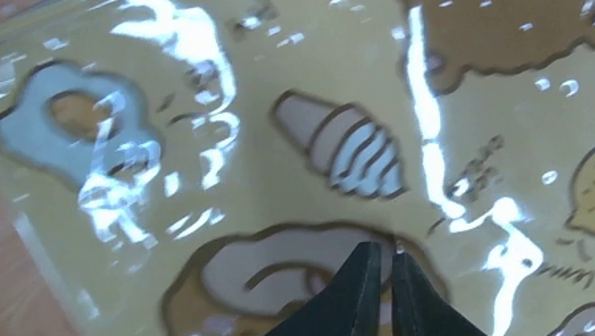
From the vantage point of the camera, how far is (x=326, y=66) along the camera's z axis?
0.14m

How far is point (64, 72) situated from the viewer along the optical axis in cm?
14.0

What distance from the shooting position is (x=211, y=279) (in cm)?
15.2

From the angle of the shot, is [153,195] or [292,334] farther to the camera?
[153,195]

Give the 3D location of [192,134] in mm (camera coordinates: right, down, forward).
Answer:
(-24, -8, 143)

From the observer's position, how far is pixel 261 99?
140 millimetres

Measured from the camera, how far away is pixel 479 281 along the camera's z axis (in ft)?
0.50

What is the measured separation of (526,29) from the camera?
13.5 centimetres

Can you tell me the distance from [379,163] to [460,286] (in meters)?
0.04

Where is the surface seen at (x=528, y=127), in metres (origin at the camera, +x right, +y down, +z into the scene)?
(0.059, -0.011, 0.141)

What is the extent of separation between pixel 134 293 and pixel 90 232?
1.9 cm

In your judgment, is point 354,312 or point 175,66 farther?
point 175,66

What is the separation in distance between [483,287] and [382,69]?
0.217 feet

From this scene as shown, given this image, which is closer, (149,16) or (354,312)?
(354,312)

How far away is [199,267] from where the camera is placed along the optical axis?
0.15 m

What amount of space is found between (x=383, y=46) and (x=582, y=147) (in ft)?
0.20

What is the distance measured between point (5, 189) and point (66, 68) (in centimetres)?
3.3

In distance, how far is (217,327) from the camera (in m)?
0.15

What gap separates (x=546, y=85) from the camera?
0.455 ft

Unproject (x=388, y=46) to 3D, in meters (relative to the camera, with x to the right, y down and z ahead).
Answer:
(0.022, -0.029, 0.136)
